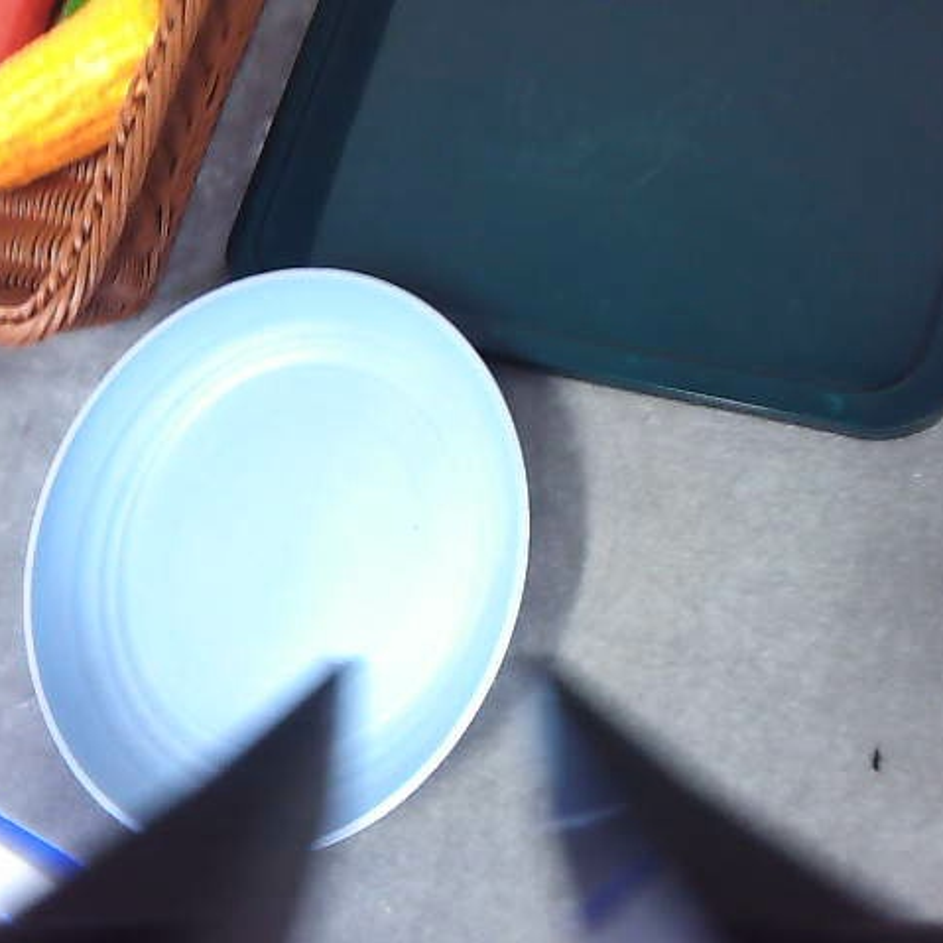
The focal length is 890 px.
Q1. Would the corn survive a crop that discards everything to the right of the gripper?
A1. yes

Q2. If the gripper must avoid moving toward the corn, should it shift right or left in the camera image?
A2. right

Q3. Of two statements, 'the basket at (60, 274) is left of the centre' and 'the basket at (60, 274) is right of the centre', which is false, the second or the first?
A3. the second

